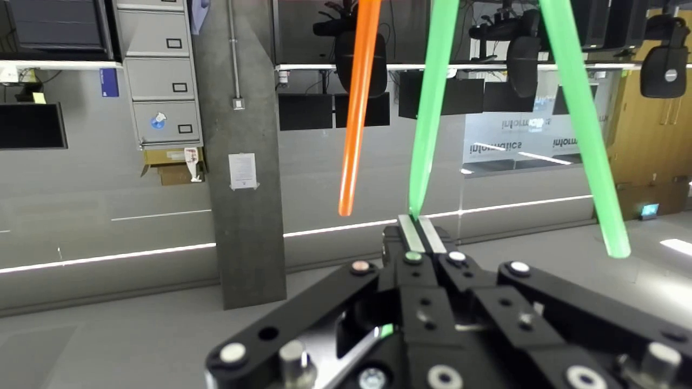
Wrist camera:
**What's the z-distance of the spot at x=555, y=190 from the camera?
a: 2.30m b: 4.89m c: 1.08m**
b

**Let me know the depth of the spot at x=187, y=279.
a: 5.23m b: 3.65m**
b

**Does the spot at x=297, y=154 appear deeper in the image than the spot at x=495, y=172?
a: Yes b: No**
b

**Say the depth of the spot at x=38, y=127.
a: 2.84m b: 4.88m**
a

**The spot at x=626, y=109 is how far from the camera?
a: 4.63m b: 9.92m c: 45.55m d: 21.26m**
a

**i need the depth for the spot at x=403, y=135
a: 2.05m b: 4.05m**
b

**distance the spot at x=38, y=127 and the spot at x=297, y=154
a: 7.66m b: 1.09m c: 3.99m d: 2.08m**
d

